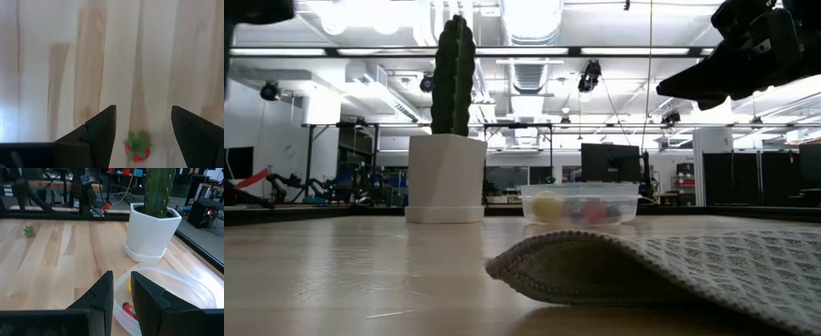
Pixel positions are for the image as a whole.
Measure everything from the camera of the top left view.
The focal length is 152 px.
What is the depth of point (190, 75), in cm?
19.8
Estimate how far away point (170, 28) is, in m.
0.198
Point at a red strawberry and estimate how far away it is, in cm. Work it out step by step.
Location: (138, 148)
Edge pixels: (124, 148), (151, 145)
Span in the image = √((151 − 124)² + (148 − 145)²) = 27 px
Physical span ≈ 3.9 cm
Distance from the camera = focal length × physical span / span in the image = 152 × 3.9 / 27 = 22.0 cm
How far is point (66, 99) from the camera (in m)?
0.226
